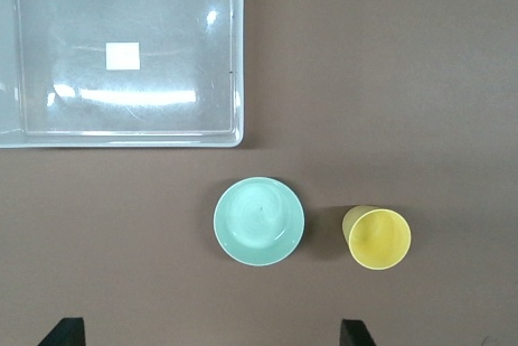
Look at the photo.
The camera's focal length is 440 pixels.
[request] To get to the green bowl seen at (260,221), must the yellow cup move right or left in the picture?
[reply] Left.
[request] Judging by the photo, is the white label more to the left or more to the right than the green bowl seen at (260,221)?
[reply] Left.
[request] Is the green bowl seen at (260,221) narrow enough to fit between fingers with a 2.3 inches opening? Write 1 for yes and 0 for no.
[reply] 0
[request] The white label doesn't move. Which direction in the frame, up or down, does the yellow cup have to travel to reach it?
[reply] Up.
